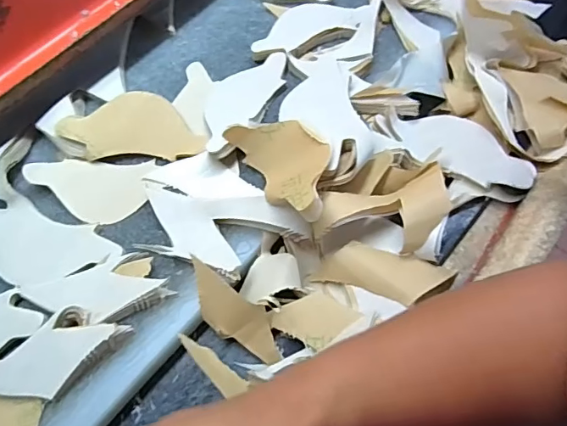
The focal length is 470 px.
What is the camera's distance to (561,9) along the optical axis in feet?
2.075

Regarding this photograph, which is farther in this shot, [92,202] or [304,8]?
[304,8]

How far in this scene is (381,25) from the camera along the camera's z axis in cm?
59.6

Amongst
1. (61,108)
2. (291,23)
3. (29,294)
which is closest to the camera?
(29,294)

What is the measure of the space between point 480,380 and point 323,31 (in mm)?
434

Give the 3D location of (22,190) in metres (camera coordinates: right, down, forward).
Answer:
(-0.285, -0.025, 0.500)

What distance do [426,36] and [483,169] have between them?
0.190 metres

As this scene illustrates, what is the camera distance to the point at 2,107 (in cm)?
45.7

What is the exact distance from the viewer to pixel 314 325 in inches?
18.13

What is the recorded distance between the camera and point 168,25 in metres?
0.580

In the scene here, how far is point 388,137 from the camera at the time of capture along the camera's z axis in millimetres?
521

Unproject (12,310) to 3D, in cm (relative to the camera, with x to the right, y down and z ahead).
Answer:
(-25.3, 8.9, 43.9)

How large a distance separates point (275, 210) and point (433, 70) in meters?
0.263

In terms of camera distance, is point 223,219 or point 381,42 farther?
point 381,42

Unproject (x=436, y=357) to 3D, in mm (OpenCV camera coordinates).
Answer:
(83, 78, 277)

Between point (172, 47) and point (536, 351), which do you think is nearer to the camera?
point (536, 351)

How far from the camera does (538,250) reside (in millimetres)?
456

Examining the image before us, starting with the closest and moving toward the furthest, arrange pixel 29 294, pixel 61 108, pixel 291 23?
pixel 29 294 < pixel 61 108 < pixel 291 23

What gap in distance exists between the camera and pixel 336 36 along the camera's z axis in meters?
0.576

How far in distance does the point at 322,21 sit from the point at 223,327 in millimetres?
384

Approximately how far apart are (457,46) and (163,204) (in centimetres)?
41.2

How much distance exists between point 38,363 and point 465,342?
1.136 feet

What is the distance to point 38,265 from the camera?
0.458 meters
